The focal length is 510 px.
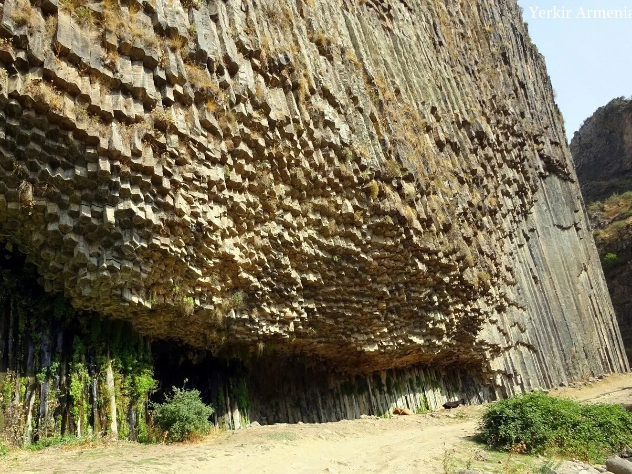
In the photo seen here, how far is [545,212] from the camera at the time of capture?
25.6 m

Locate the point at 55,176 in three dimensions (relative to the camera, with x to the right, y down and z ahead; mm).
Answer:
(-4056, -943, 7817)

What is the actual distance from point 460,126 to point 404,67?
3.32 m

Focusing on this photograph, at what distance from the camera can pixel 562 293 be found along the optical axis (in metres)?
24.1

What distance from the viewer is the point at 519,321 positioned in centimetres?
2024

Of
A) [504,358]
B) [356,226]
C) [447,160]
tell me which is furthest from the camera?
[504,358]

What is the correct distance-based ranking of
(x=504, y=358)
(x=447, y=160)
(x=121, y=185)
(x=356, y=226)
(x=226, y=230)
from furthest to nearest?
1. (x=504, y=358)
2. (x=447, y=160)
3. (x=356, y=226)
4. (x=226, y=230)
5. (x=121, y=185)

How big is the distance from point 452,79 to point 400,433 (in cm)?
1248

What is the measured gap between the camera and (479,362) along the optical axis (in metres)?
18.5

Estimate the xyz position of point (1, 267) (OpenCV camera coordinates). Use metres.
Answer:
(-5.61, 0.54, 8.95)

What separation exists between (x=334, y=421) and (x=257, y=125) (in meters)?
8.90

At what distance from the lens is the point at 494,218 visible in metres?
19.3

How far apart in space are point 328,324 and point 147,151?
679cm

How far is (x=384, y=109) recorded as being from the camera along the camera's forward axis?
13.6 m

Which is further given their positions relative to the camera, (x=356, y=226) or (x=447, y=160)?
(x=447, y=160)

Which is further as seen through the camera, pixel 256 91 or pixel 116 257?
pixel 256 91

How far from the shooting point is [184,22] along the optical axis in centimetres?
936

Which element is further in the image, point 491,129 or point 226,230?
point 491,129

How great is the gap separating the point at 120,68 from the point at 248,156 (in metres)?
2.79

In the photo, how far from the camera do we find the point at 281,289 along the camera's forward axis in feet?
38.0

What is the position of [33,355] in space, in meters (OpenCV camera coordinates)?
(-4.97, 2.08, 8.85)

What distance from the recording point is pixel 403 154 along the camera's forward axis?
529 inches

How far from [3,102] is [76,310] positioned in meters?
4.15
